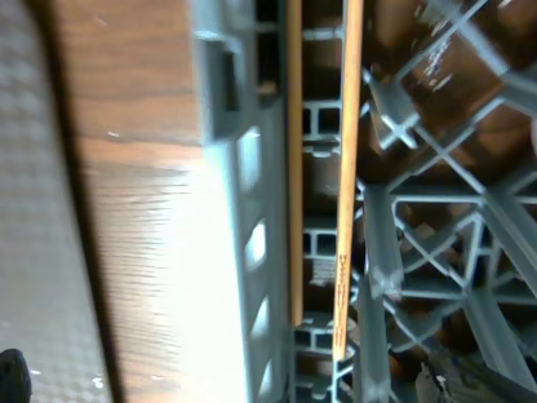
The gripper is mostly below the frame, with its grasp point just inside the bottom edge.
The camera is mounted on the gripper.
End effector frame, image vertical: up or down toward the stick at pixel 353,53?
A) down
B) up
Answer:
B)
Compared with the jaws, is the stick at pixel 353,53 on the left or the right?
A) left
B) right
Answer:
B)
What depth would a depth sensor at the camera report for the stick at pixel 353,53?
A) 180 mm
B) 343 mm
Answer:
A)
